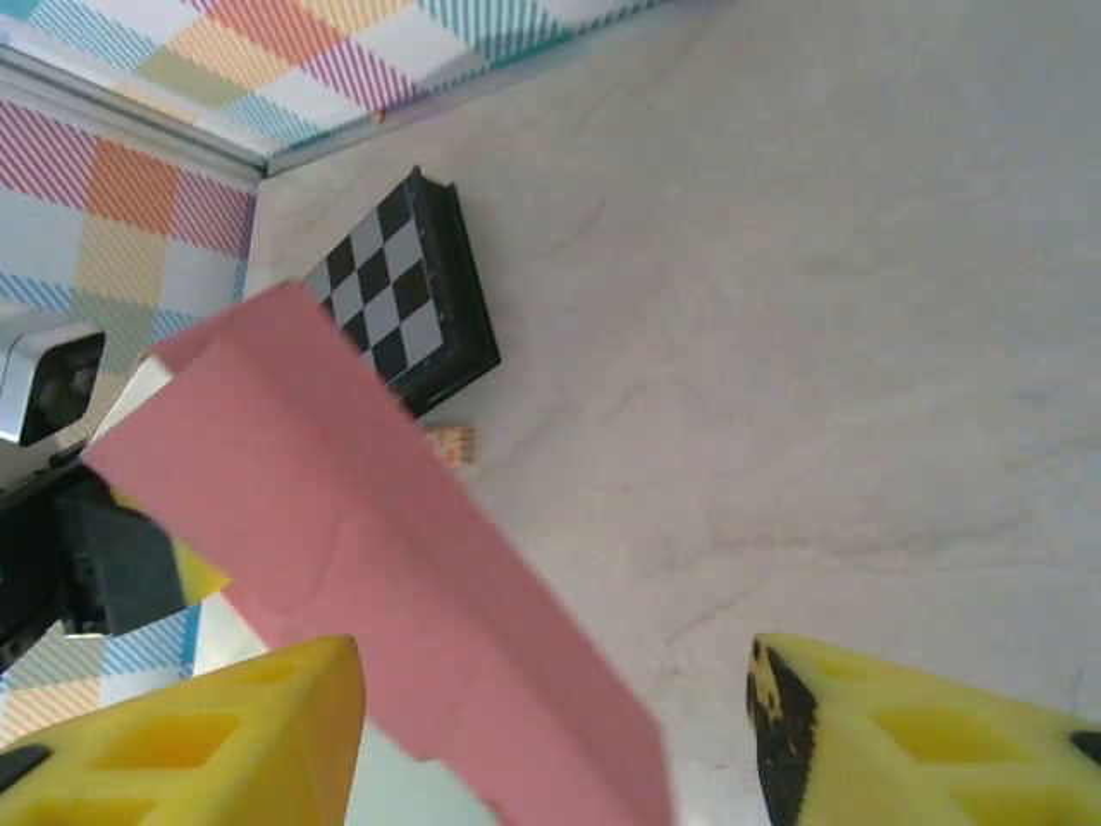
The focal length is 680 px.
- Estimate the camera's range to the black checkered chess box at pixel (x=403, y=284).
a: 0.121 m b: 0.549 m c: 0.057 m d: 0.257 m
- b
